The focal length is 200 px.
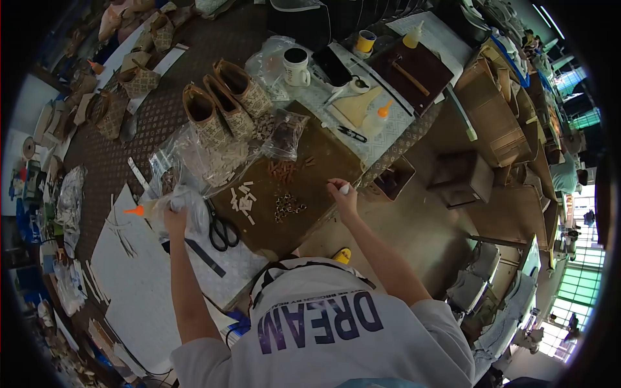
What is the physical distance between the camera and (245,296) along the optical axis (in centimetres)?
60.7

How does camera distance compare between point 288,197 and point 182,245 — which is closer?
point 182,245

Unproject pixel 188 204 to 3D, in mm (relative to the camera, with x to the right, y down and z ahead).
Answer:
(-365, 14, 542)

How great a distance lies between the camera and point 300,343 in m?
0.21

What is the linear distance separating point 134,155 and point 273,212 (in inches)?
26.03

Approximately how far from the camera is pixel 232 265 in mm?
600

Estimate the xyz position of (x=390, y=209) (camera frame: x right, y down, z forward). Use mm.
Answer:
(627, 65, 1394)

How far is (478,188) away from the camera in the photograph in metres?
1.04

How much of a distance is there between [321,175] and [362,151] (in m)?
0.17

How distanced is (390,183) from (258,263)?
3.181ft

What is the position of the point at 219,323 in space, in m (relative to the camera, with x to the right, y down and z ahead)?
(-0.318, 0.452, 0.581)

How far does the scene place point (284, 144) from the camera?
59.0 cm

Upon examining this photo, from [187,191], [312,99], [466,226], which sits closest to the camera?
[187,191]

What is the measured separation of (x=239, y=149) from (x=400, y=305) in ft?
1.97

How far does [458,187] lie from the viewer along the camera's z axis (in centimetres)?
142.0

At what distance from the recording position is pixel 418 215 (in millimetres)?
1447

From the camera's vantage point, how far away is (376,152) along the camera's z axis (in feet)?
2.09

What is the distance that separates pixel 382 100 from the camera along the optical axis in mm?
648

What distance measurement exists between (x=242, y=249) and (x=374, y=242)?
1.327 ft

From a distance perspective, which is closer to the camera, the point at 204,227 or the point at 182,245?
the point at 182,245

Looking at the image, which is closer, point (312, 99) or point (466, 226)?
point (312, 99)

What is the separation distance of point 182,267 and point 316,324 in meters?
0.35

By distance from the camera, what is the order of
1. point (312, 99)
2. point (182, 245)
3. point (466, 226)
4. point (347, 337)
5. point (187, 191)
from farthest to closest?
point (466, 226) → point (312, 99) → point (187, 191) → point (182, 245) → point (347, 337)
